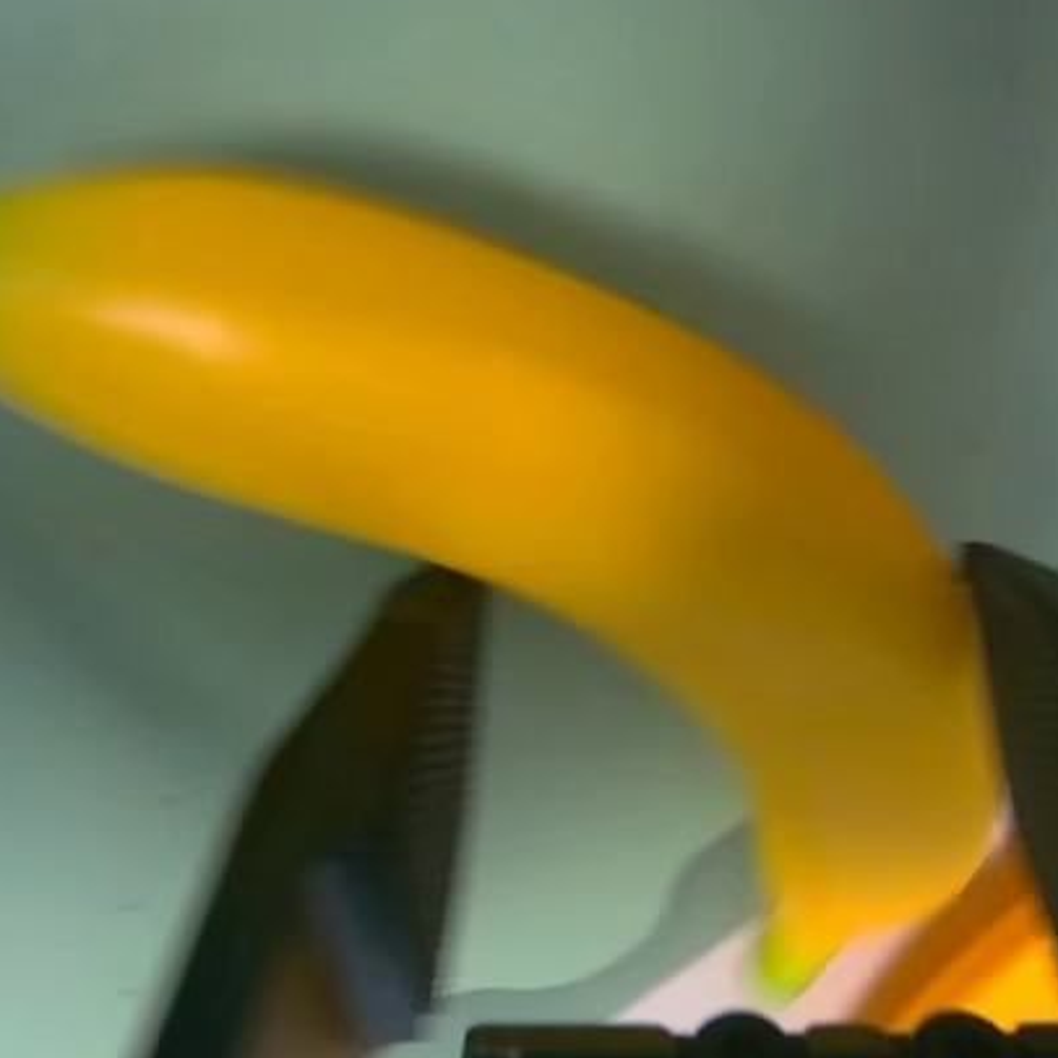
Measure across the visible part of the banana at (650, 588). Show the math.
Real span ≈ 13.0 cm
Edges: (92, 175), (990, 840)
Span in the image = sqrt((990 - 92)^2 + (840 - 175)^2) = 1117 px
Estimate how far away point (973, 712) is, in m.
0.124
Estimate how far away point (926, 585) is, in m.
0.118
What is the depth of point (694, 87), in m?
0.115
